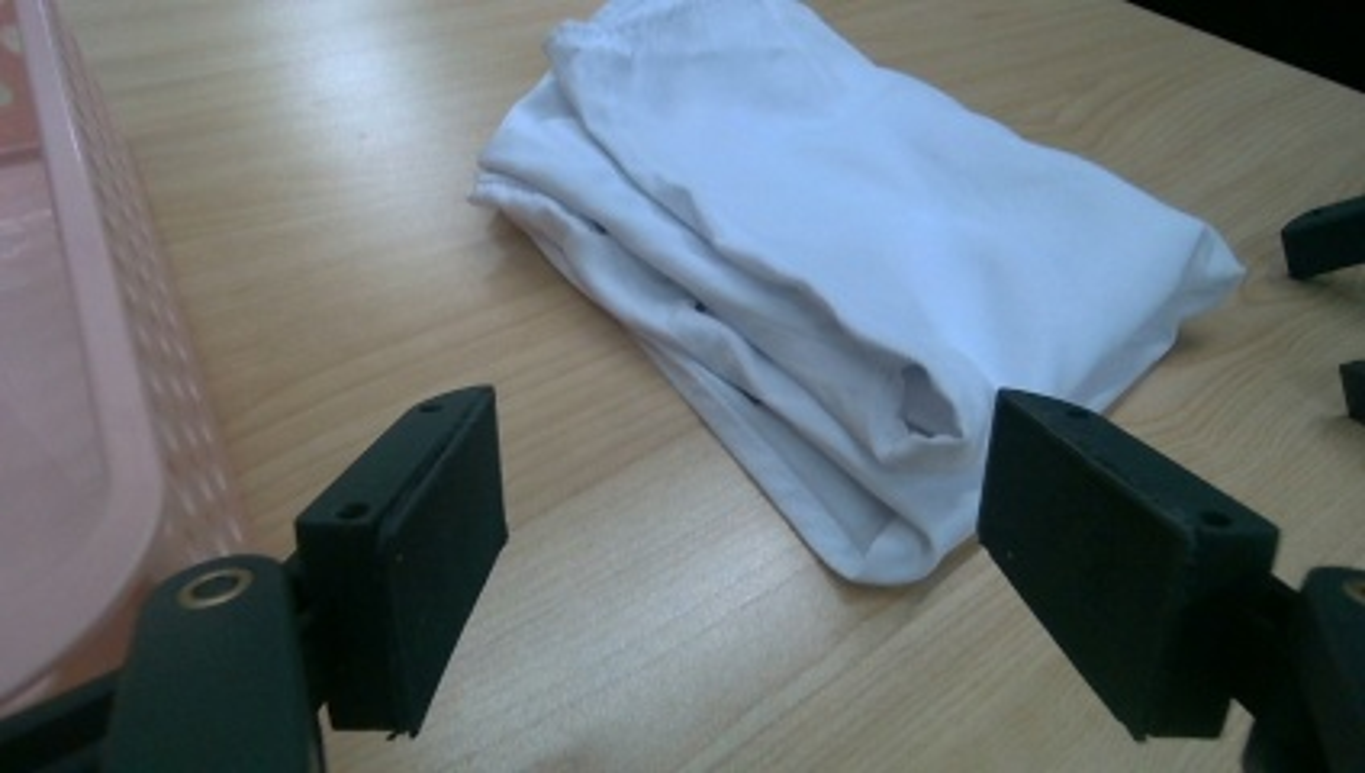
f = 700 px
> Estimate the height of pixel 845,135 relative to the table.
About 2.2 cm.
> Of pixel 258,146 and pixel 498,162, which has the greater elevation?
Pixel 498,162.
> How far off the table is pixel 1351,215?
About 2.6 cm.
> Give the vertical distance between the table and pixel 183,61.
About 0.0 cm.
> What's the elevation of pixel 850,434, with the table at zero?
About 2.0 cm.
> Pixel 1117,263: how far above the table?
About 3.2 cm.
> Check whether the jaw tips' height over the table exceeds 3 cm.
Yep.
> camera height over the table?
About 15.1 cm.
